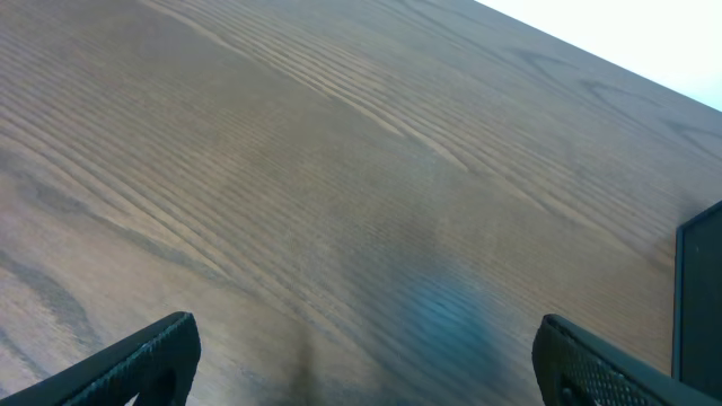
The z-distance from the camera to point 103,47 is 0.30 m.
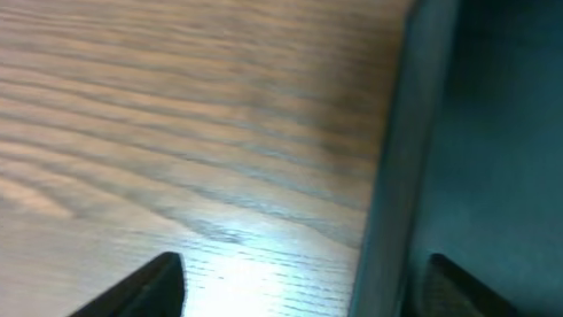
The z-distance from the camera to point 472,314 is 0.07 m.
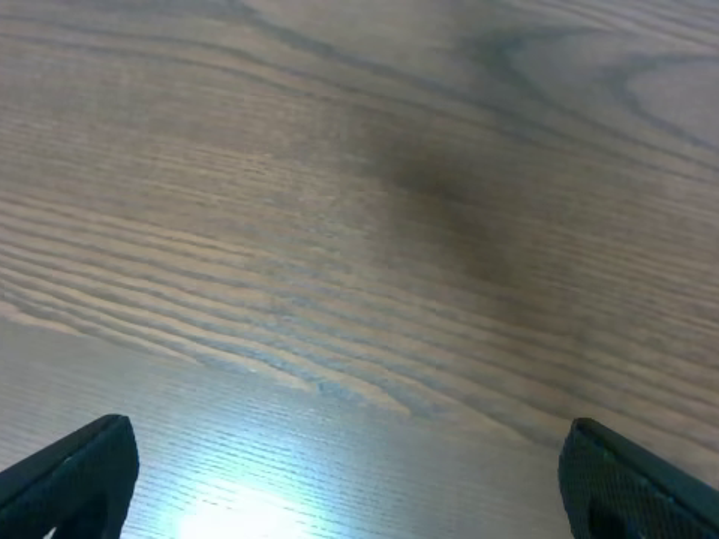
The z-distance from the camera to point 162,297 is 0.31 m.
